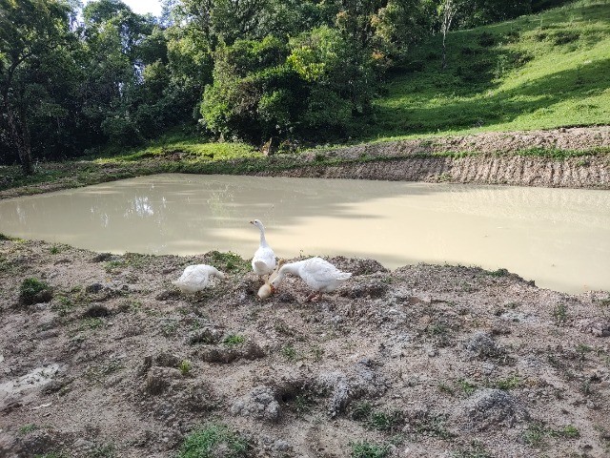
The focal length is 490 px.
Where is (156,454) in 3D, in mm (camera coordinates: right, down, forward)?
(-1202, 1828, 3934)

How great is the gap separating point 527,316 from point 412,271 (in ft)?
7.14

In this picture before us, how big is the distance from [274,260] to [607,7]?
3497cm

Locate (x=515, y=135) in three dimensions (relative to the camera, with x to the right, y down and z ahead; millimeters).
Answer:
(7262, -3211, 16766)

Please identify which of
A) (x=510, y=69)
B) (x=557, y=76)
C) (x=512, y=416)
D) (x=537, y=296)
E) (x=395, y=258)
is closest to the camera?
(x=512, y=416)

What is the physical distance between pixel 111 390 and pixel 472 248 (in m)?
7.66

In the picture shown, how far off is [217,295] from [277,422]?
3.11 meters

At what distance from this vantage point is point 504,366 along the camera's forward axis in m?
4.96

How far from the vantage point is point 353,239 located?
11109mm

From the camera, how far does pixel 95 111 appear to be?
3192 centimetres

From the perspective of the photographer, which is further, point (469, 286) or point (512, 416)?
point (469, 286)

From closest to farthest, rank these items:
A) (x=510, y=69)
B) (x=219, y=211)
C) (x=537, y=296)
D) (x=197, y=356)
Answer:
1. (x=197, y=356)
2. (x=537, y=296)
3. (x=219, y=211)
4. (x=510, y=69)

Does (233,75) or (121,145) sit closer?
(233,75)

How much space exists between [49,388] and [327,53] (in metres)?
21.0

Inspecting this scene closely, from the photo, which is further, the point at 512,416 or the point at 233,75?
the point at 233,75

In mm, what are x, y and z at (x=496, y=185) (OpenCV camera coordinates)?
(6302, -1430, 16000)

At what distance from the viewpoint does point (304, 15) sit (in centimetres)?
3266

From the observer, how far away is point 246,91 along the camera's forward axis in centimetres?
2464

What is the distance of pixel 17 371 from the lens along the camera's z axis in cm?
539

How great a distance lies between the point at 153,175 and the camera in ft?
77.7

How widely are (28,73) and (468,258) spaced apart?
29762mm

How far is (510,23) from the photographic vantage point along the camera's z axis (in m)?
33.6

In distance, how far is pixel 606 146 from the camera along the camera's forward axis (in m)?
14.9
